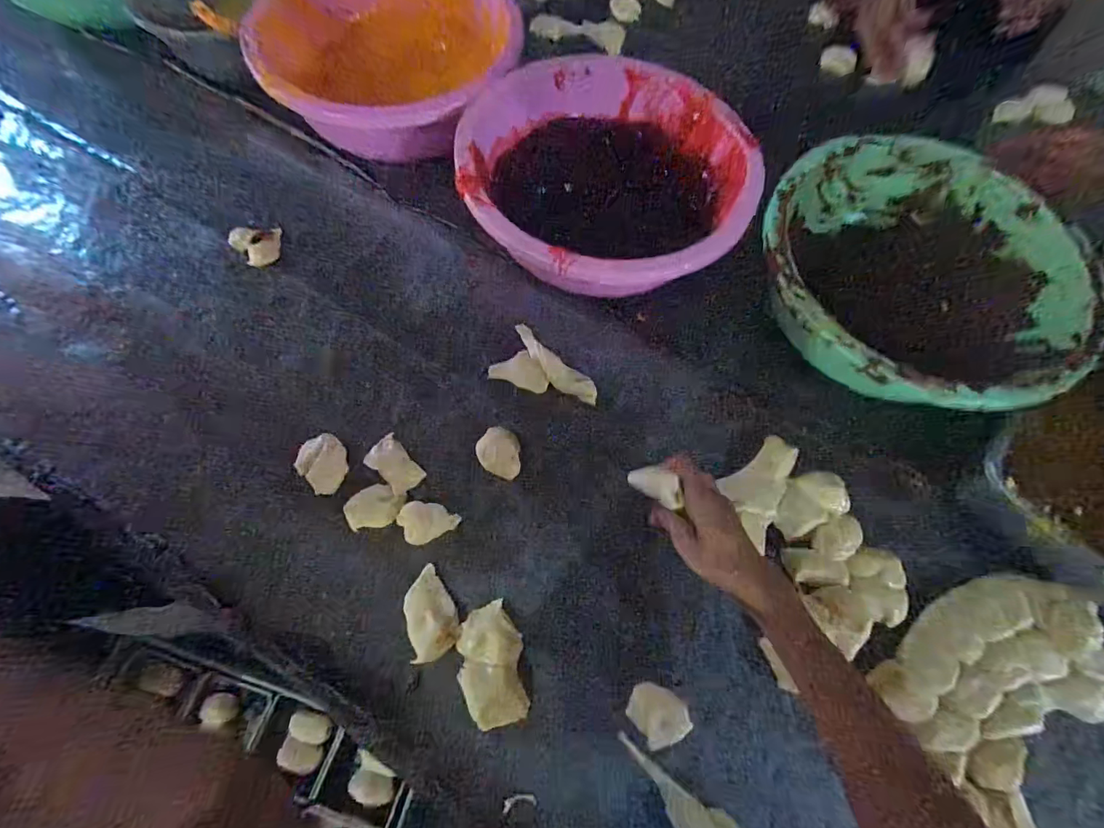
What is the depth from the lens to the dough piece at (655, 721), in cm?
44.5
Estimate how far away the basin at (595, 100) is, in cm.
61.5
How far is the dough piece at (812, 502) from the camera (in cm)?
52.7
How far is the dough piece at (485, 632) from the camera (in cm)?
46.8
